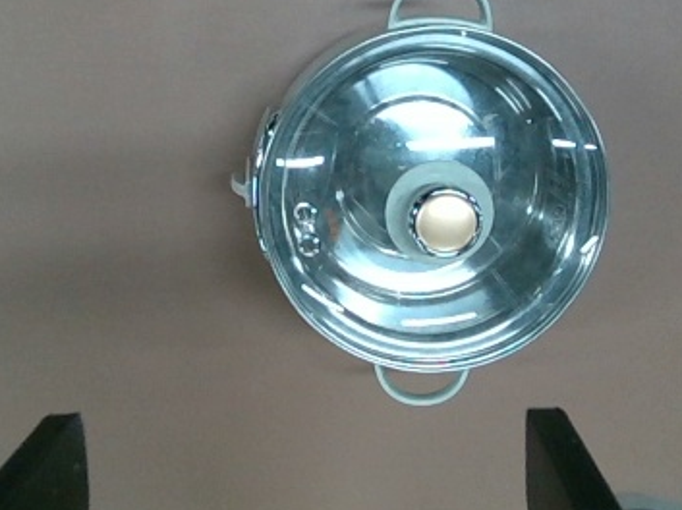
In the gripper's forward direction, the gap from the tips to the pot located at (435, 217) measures 12.8 in.
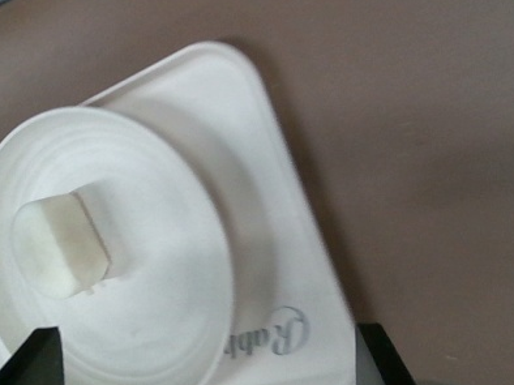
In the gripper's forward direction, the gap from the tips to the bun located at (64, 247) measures 5.3 in.
